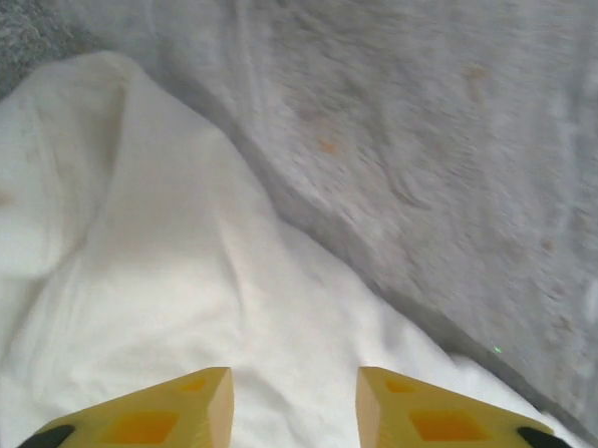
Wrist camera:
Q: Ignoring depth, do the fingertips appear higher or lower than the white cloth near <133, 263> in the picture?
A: lower
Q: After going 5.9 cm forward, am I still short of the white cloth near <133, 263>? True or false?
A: false
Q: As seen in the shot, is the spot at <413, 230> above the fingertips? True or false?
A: true
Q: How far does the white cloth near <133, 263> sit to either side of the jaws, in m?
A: 0.050 to the left
